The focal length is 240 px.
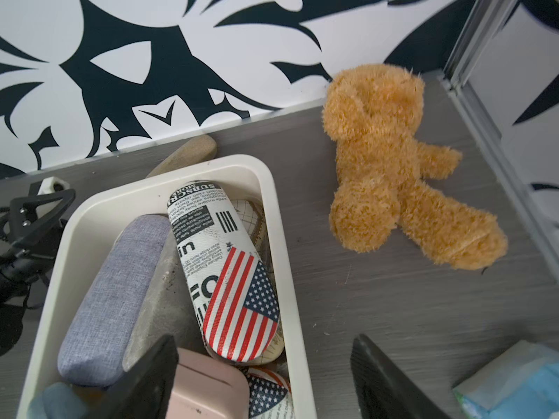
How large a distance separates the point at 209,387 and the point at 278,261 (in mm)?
91

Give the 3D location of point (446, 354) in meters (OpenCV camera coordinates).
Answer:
(0.199, 0.162, 0.291)

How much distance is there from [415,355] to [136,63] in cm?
59.8

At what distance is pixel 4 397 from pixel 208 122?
56.7 centimetres

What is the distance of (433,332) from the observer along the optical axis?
30.1 centimetres

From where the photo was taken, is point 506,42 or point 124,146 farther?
point 124,146

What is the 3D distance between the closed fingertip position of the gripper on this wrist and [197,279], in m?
0.10

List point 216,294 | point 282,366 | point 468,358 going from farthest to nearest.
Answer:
1. point 468,358
2. point 282,366
3. point 216,294

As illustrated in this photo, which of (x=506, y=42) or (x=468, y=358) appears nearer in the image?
(x=468, y=358)

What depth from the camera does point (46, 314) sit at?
203mm

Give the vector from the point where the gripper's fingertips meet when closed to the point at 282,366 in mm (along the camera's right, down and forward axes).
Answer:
(6, 71, 101)

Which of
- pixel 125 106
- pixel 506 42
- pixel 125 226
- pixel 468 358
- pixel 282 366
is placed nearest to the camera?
pixel 282 366

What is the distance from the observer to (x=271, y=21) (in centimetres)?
37.8

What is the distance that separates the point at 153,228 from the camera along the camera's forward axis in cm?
25.7

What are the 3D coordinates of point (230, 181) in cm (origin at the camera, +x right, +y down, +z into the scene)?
(-5.4, -2.9, 25.1)

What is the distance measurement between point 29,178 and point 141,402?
749mm

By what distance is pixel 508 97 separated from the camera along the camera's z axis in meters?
0.40

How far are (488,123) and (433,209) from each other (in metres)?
0.28

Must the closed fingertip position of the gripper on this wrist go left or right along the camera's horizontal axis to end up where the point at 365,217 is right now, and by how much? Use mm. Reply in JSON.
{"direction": "right", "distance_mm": 82}

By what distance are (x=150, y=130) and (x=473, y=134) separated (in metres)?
0.64

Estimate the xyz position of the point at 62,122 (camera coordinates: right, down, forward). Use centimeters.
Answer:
(-46.9, -17.5, 48.1)

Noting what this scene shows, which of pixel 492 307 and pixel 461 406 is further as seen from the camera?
pixel 492 307

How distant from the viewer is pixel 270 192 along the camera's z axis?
0.22 m

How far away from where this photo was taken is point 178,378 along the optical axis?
14.2 cm

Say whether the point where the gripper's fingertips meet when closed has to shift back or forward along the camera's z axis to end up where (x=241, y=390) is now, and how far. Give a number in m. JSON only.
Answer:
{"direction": "forward", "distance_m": 0.056}

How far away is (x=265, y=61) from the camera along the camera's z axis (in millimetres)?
428

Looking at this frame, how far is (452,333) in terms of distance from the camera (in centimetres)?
29.8
